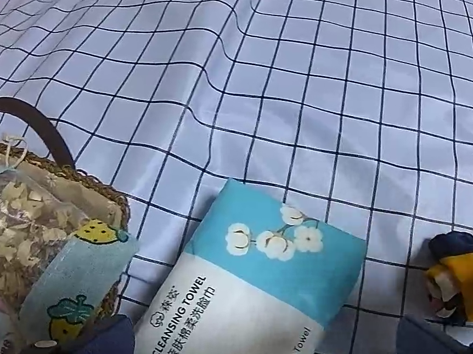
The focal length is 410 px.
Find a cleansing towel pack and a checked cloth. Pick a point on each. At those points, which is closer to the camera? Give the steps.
Cleansing towel pack: pixel (254, 304), depth ≈ 23.4 cm
Checked cloth: pixel (319, 58), depth ≈ 36.7 cm
Comparison: 23.4 < 36.7
Answer: cleansing towel pack
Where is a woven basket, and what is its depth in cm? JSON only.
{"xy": [83, 181], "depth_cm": 22.4}
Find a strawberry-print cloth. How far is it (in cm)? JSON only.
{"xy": [83, 282], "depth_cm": 18.2}
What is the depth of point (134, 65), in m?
0.334
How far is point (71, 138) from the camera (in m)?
0.296
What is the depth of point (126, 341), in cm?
12.6
